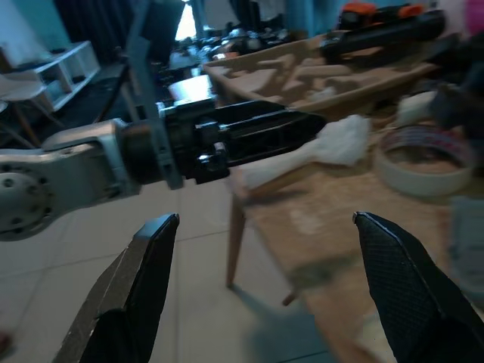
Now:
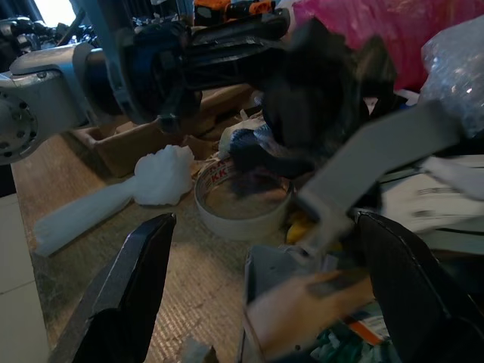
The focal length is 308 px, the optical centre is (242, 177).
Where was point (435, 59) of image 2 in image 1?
out of view
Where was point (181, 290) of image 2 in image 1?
hidden
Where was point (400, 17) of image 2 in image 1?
out of view
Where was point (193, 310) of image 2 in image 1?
hidden
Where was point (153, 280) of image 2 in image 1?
on the gripper
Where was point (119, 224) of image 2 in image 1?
[302, 178]
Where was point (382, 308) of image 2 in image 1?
on the gripper
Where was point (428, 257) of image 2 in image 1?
on the gripper
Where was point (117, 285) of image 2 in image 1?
on the gripper
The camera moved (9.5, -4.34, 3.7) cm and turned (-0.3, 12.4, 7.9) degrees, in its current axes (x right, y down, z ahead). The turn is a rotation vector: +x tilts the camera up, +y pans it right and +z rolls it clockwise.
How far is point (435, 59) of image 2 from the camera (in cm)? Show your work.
Same point in image 1: out of view, so can't triangulate
Estimated depth ≈ 17.9 cm
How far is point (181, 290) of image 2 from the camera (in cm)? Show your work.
Same point in image 1: hidden, so can't triangulate
Estimated depth ≈ 19.4 cm
